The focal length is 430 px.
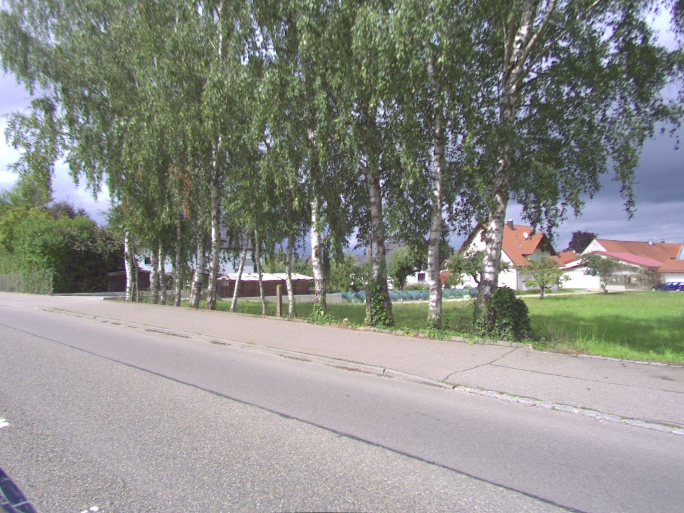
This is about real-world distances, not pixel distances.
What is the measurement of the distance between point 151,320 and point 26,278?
20517 millimetres

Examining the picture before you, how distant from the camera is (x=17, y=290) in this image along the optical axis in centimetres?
2811

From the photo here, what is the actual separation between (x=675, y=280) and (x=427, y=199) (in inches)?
3203

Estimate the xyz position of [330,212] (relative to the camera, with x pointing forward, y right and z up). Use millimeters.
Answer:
(10347, -293, 1043)

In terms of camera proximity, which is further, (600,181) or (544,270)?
(544,270)

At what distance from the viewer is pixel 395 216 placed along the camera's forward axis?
8.21m

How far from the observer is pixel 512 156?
26.7 feet

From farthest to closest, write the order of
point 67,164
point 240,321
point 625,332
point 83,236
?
point 83,236
point 625,332
point 67,164
point 240,321

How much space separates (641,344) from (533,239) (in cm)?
709

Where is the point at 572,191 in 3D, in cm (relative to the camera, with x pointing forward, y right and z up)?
(805, 425, 117)

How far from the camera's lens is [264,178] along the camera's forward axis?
10.1 meters

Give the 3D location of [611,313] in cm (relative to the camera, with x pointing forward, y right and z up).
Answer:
(2460, 1507, -312)

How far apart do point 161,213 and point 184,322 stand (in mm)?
3874

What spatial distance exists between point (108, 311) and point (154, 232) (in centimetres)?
293

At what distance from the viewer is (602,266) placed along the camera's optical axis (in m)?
46.5

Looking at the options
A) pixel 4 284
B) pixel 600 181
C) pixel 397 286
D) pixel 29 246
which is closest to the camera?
pixel 600 181

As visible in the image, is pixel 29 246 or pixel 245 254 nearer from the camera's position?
pixel 245 254

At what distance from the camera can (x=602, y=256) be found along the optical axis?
48.1m

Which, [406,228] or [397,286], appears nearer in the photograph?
[406,228]

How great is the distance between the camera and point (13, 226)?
28298 millimetres

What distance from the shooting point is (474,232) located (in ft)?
35.2

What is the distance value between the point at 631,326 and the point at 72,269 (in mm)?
29151

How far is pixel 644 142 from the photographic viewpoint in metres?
8.41
